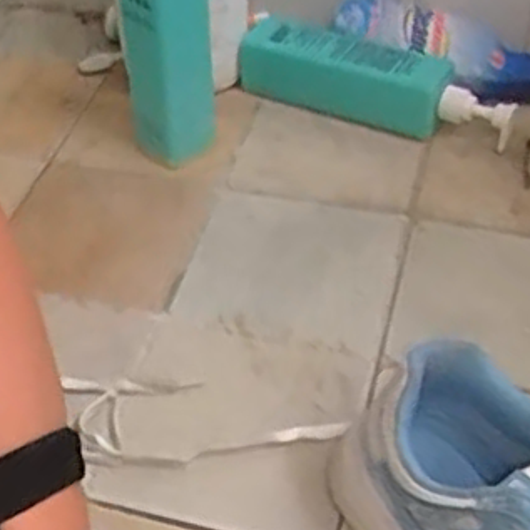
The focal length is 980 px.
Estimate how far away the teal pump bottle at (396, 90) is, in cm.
80.9
